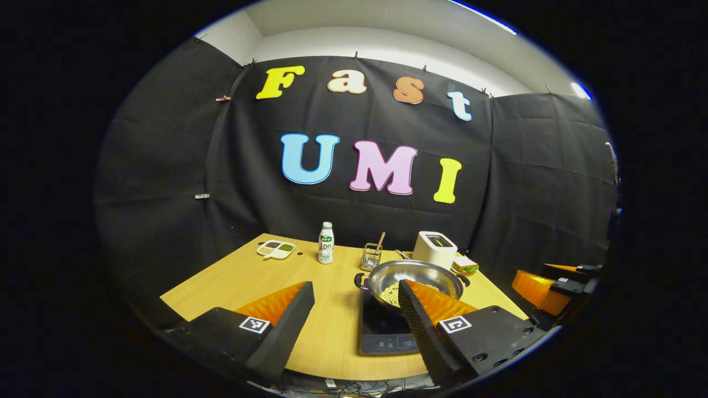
[request] How far away from the viewer does the spot at pixel (248, 107) sit?
[reply] 84.6 centimetres
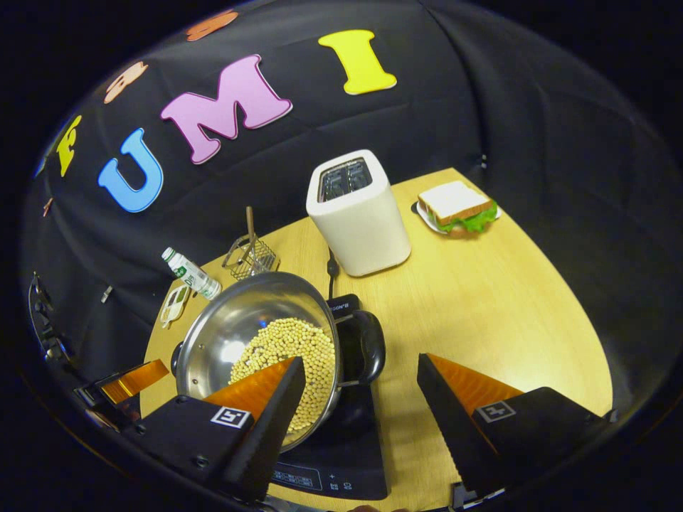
[request] How far away from the viewer does the spot at pixel (263, 305) sit?
[reply] 33.1 centimetres
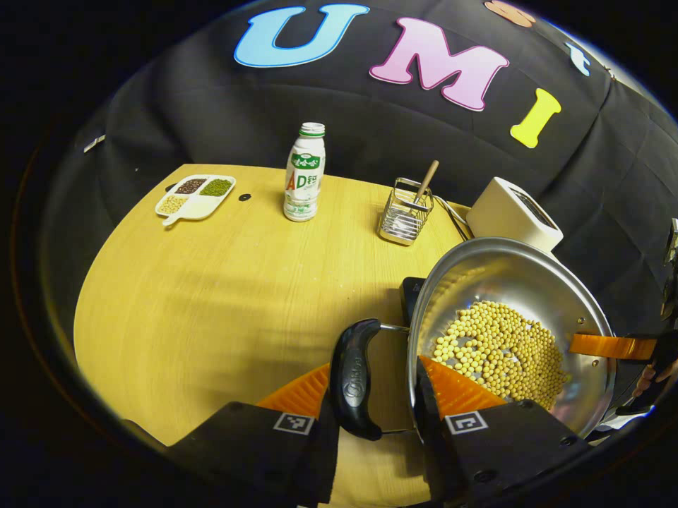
[request] How far away from the viewer does the spot at pixel (453, 421) sit?
[reply] 5.3 centimetres
